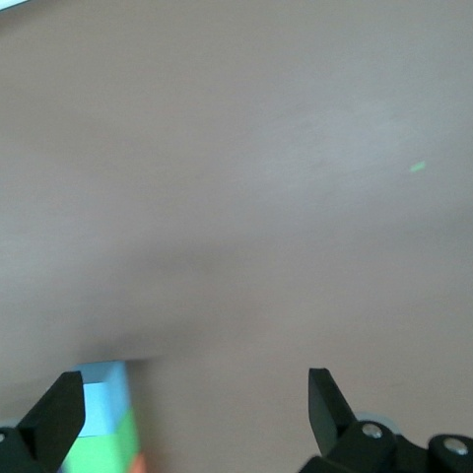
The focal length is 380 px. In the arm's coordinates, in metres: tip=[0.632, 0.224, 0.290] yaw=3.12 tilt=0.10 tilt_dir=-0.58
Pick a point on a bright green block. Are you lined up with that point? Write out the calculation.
Bright green block: pixel (92, 453)
Going straight down, the gripper lands at: (231, 272)
Offset right in the image ≈ -0.149 m
Offset up in the image ≈ -0.186 m
Image right, in the arm's axes = (cos(yaw), sin(yaw)) = (cos(3.12), sin(3.12)) = (-1.000, 0.022)
Image up, in the arm's axes = (-sin(yaw), cos(yaw)) = (-0.022, -1.000)
Move = offset right × image right + offset up × image up = -0.149 × (-1.000, 0.022) + (-0.186) × (-0.022, -1.000) = (0.153, 0.183) m
Goal = tip + move = (0.632, 0.224) + (0.153, 0.183) = (0.785, 0.407) m
Length of the move = √(0.153² + 0.183²) = 0.239 m
Lined up (within 0.02 m)? 0.239 ≥ 0.02, so no
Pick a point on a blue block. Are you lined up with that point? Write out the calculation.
Blue block: pixel (106, 394)
Going straight down, the gripper lands at: (231, 272)
Offset right in the image ≈ -0.133 m
Offset up in the image ≈ -0.124 m
Image right, in the arm's axes = (cos(yaw), sin(yaw)) = (cos(3.12), sin(3.12)) = (-1.000, 0.022)
Image up, in the arm's axes = (-sin(yaw), cos(yaw)) = (-0.022, -1.000)
Move = offset right × image right + offset up × image up = -0.133 × (-1.000, 0.022) + (-0.124) × (-0.022, -1.000) = (0.136, 0.121) m
Goal = tip + move = (0.632, 0.224) + (0.136, 0.121) = (0.768, 0.345) m
Length of the move = √(0.136² + 0.121²) = 0.182 m
Lined up (within 0.02 m)? 0.182 ≥ 0.02, so no
